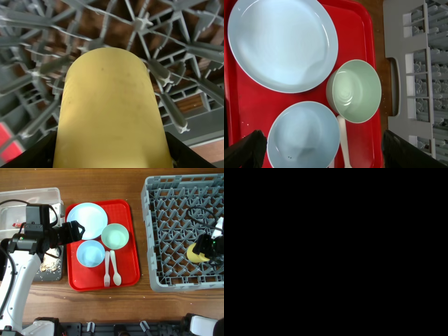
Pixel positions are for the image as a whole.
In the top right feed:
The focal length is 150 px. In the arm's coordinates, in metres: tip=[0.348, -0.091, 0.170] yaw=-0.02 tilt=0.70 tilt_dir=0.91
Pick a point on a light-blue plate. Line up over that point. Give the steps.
Light-blue plate: pixel (282, 42)
Where the gripper would land: (274, 112)
Error right in the picture ≈ 0.008 m
Error up in the picture ≈ 0.121 m
Picture right, in the arm's axes = (cos(yaw), sin(yaw)) = (cos(-0.02), sin(-0.02)) = (1.000, -0.020)
Picture up, in the arm's axes = (-sin(yaw), cos(yaw)) = (0.020, 1.000)
Move = error right × picture right + error up × picture up = 0.008 × (1.000, -0.020) + 0.121 × (0.020, 1.000) = (0.010, 0.121) m
Target = tip + move = (0.348, -0.091) + (0.010, 0.121) = (0.358, 0.030) m
Distance to move = √(0.010² + 0.121²) = 0.121 m
Lined up to begin with (within 0.02 m)? 0.121 ≥ 0.02, so no
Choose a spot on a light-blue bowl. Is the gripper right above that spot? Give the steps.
Light-blue bowl: pixel (304, 135)
Where the gripper would land: (274, 112)
Error right in the picture ≈ 0.054 m
Error up in the picture ≈ -0.043 m
Picture right, in the arm's axes = (cos(yaw), sin(yaw)) = (cos(-0.02), sin(-0.02)) = (1.000, -0.020)
Picture up, in the arm's axes = (-sin(yaw), cos(yaw)) = (0.020, 1.000)
Move = error right × picture right + error up × picture up = 0.054 × (1.000, -0.020) + (-0.043) × (0.020, 1.000) = (0.053, -0.044) m
Target = tip + move = (0.348, -0.091) + (0.053, -0.044) = (0.401, -0.135) m
Distance to move = √(0.053² + (-0.044)²) = 0.069 m
Lined up (within 0.02 m)? 0.069 ≥ 0.02, so no
